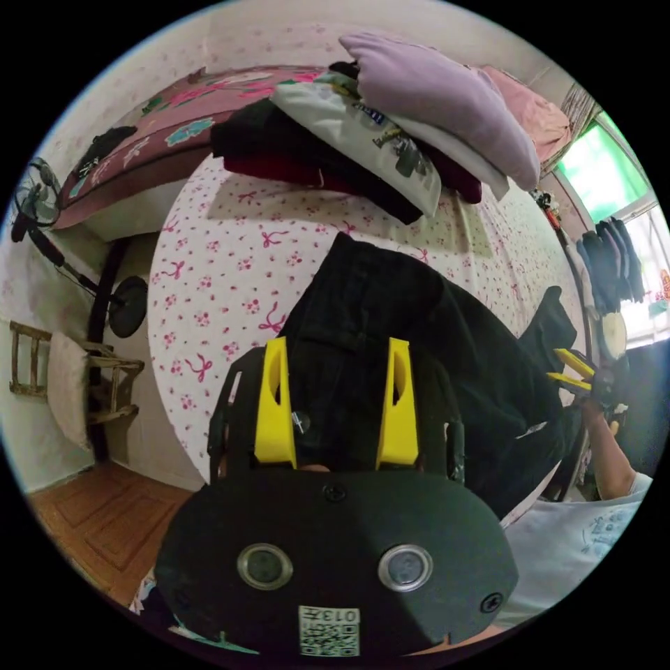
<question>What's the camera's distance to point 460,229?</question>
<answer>28.6 centimeters</answer>
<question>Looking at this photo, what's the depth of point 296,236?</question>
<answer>22.3 centimeters</answer>
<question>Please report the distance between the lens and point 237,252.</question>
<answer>20.6 centimeters</answer>
